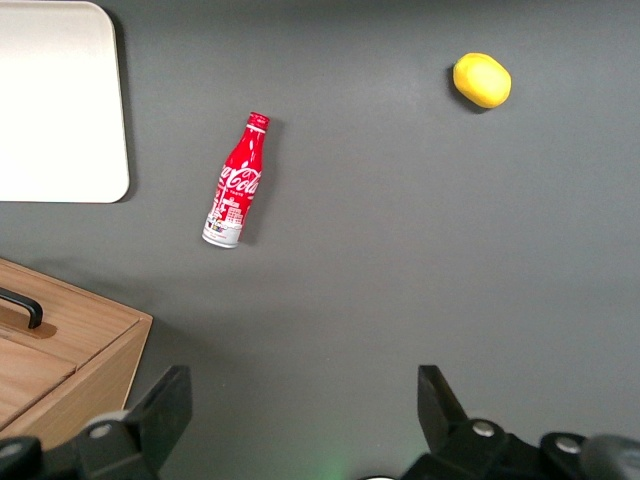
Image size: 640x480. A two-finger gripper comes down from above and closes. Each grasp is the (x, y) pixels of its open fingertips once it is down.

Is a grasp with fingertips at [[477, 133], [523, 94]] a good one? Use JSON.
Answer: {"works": false, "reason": "misses"}

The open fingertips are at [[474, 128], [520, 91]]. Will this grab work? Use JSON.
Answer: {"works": false, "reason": "slips"}

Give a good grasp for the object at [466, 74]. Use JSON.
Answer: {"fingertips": [[456, 57], [498, 108]]}

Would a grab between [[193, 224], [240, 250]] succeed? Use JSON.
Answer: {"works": false, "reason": "off_balance"}

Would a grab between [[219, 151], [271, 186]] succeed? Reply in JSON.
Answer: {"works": true}

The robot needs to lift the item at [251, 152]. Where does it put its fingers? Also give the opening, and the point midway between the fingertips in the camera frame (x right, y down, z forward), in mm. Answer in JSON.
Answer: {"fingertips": [[218, 171], [264, 189]], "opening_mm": 69, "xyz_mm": [-117, -84, 540]}

